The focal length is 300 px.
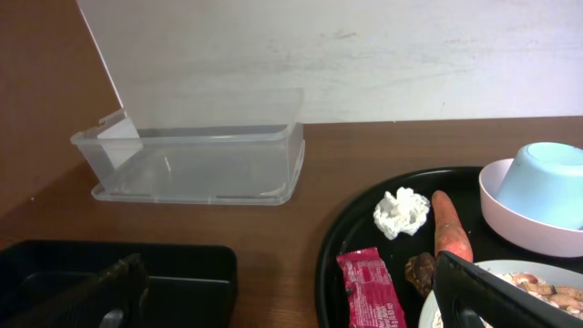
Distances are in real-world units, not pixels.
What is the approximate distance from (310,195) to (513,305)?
1.138 feet

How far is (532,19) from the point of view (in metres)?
0.47

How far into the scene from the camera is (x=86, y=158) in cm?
42.5

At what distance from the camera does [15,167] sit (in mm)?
482

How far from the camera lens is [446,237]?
280mm

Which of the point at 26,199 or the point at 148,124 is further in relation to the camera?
the point at 148,124

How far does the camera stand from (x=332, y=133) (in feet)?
1.88

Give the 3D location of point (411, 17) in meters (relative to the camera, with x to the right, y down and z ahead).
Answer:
(0.200, -0.248, 0.497)

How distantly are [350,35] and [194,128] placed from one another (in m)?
0.40

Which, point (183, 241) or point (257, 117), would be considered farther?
point (257, 117)

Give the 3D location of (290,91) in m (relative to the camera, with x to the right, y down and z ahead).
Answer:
(-0.006, -0.148, 0.601)

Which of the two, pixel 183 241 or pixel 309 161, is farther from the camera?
pixel 309 161

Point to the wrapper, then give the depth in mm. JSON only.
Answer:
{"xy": [369, 287], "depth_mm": 254}

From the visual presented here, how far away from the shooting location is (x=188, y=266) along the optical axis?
0.30 metres

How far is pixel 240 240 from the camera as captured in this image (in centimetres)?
34.6

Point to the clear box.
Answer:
(196, 164)

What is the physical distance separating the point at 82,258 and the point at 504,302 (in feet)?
1.25

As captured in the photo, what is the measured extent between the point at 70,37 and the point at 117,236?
0.44 metres

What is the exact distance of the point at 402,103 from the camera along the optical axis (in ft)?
1.88
